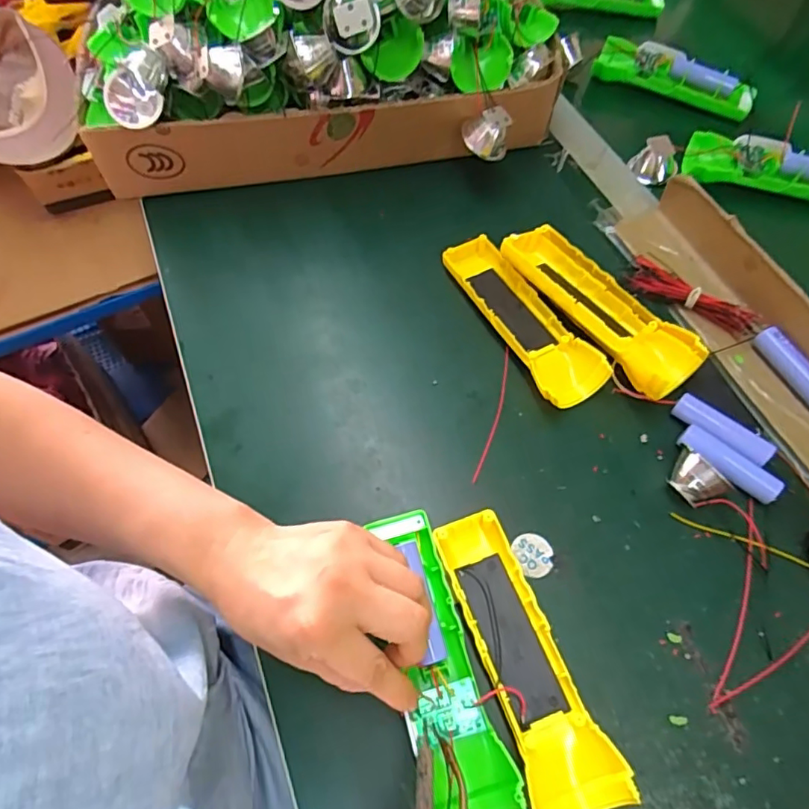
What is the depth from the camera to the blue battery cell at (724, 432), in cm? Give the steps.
Edges: (676, 402), (772, 458)
Physical size across the view ~ 7.6 cm
Apparent size = sqrt((772 - 676)**2 + (458 - 402)**2) = 111 px
Focal length ~ 530 px
Distance = focal length * physical size / apparent size = 530 * 7.6 / 111 = 36.3 cm
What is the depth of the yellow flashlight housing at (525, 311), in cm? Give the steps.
Edges: (446, 249), (592, 395)
Physical size across the view ~ 16.0 cm
Apparent size = sqrt((592 - 446)**2 + (395 - 249)**2) = 206 px
Distance = focal length * physical size / apparent size = 530 * 16.0 / 206 = 41.2 cm
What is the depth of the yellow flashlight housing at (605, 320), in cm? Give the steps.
Edges: (533, 229), (685, 382)
Physical size across the view ~ 16.4 cm
Apparent size = sqrt((685 - 533)**2 + (382 - 229)**2) = 216 px
Distance = focal length * physical size / apparent size = 530 * 16.4 / 216 = 40.2 cm
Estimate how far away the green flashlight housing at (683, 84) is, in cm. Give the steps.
Edges: (599, 54), (754, 100)
Physical size across the view ~ 16.6 cm
Apparent size = sqrt((754 - 599)**2 + (100 - 54)**2) = 162 px
Distance = focal length * physical size / apparent size = 530 * 16.6 / 162 = 54.3 cm
